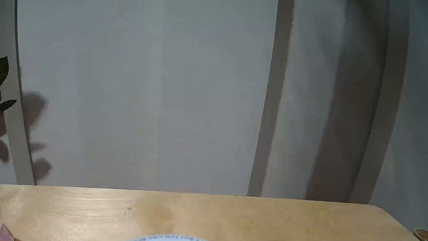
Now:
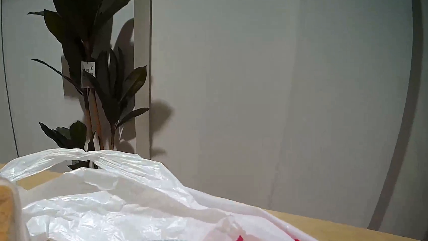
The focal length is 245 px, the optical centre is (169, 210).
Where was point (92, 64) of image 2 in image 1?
out of view
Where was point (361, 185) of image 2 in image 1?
[233, 157]
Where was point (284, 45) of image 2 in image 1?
[150, 28]
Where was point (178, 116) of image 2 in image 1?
[52, 106]
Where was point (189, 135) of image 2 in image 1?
[67, 125]
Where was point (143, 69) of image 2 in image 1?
[5, 59]
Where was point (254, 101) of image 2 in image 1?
[127, 85]
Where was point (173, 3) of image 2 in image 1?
out of view
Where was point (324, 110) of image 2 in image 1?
[190, 89]
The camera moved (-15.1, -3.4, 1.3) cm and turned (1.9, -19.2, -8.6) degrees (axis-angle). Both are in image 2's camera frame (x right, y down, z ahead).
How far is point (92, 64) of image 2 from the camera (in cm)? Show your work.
Match in image 1: out of view, so can't triangulate
Estimated depth ≈ 114.2 cm
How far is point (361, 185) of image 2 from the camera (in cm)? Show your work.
Match in image 1: (233, 157)
Lens distortion: too large to triangulate
Estimated depth ≈ 106.4 cm
